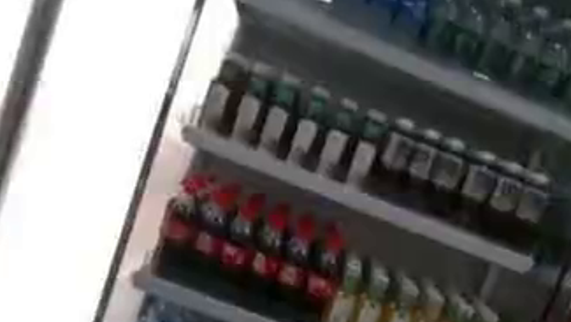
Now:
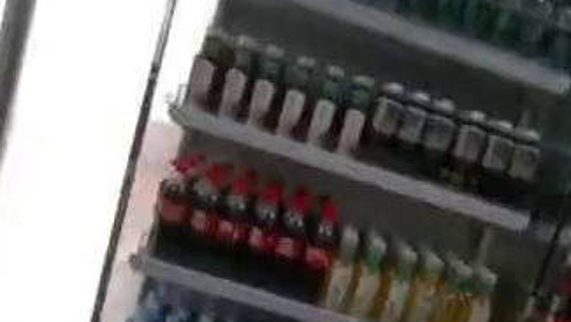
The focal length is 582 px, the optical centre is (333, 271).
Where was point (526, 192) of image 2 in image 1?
[532, 235]
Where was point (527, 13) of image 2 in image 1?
[544, 58]
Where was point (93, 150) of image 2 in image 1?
[105, 162]
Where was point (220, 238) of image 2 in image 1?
[224, 261]
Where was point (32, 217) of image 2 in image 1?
[39, 224]
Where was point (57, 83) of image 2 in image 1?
[74, 94]
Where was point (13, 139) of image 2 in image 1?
[26, 146]
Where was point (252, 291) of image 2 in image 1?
[252, 316]
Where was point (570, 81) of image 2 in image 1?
out of view
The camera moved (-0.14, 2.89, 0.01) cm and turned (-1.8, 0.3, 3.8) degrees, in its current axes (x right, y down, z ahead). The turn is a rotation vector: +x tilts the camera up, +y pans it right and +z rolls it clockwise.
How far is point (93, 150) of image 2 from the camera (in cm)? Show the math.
In image 1: (105, 162)
Lens distortion: small
Without the rotation = (105, 162) rotated by (1.8, -0.3, -3.8) degrees = (93, 158)
Disparity in y = 158 - 150 = 8 px, too small to triangulate
Estimated depth ≈ 193.9 cm
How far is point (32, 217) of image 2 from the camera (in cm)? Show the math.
In image 1: (39, 224)
Lens distortion: small
Without the rotation = (39, 224) rotated by (1.8, -0.3, -3.8) degrees = (31, 225)
Disparity in y = 225 - 217 = 8 px, too small to triangulate
Estimated depth ≈ 196.8 cm
